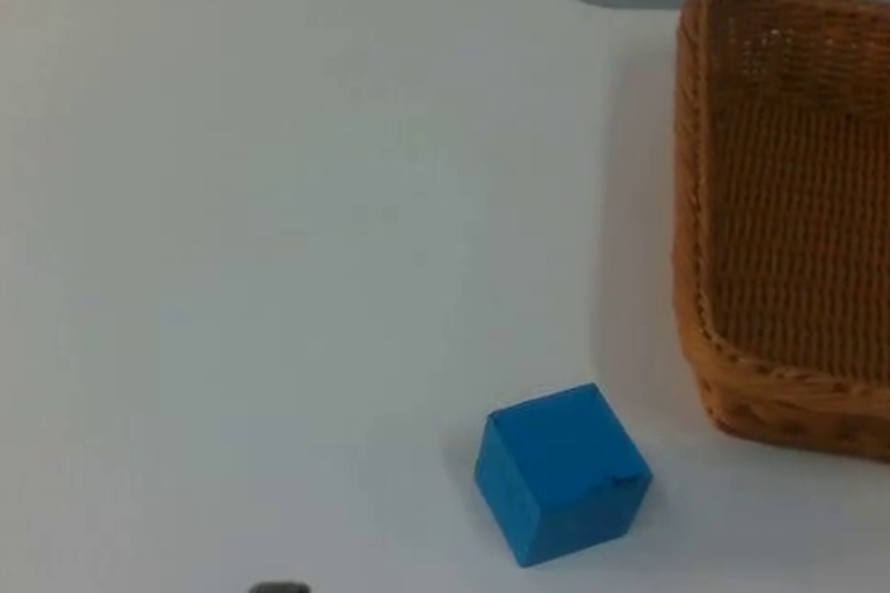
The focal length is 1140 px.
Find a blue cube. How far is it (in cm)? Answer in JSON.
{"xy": [565, 474], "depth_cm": 44.3}
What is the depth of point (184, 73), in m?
0.662
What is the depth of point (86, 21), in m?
0.686
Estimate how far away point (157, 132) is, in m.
0.628
